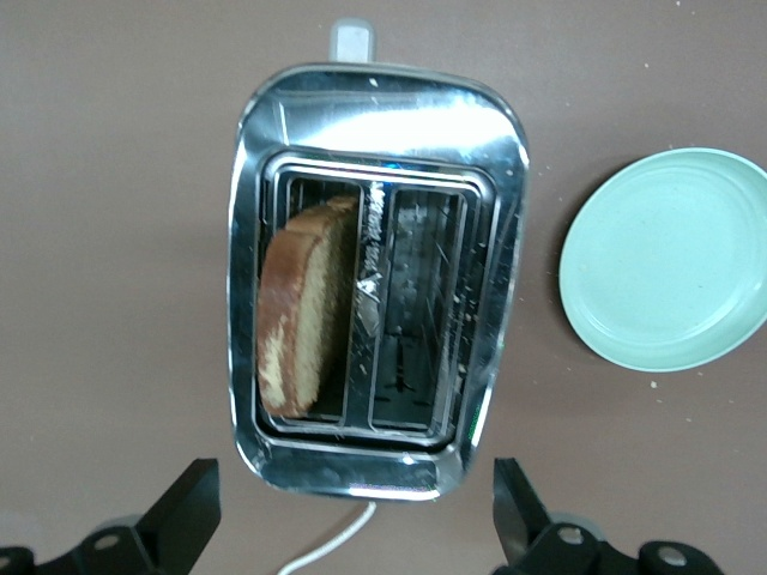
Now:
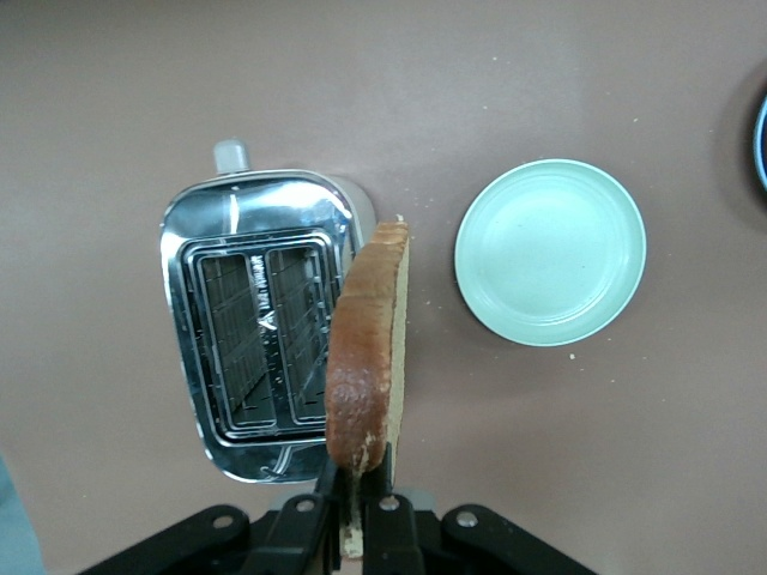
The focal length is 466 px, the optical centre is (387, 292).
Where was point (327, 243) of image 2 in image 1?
[484, 196]
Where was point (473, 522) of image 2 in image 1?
on the gripper
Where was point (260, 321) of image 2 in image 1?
[359, 286]
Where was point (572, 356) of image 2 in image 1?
[653, 384]
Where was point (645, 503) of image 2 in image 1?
hidden
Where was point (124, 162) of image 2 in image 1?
[162, 24]
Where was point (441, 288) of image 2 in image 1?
[529, 276]
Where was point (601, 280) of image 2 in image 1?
[714, 306]
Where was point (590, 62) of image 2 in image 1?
out of view
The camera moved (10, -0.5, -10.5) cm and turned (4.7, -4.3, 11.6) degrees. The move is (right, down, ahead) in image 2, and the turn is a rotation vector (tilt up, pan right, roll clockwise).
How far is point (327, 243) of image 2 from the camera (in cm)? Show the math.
Match in image 1: (484, 196)
Lens distortion: small
Without the rotation = (484, 196) rotated by (-4.7, 4.3, -11.6) degrees = (501, 213)
Disparity in x = 501 - 327 = 174 px
Pixels from centre = 501 - 387 = 114 px
Depth = (focal length * move right - pixels from centre * move ahead) / disparity = (466 * 10 - 114 * (-10.5)) / 174 = (4660 - (-1197)) / 174 = 5857 / 174 = 33.7 cm
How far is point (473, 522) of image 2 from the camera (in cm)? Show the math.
Match in image 1: it moves with the camera, so can't triangulate
Depth by eye ≈ 10.7 cm
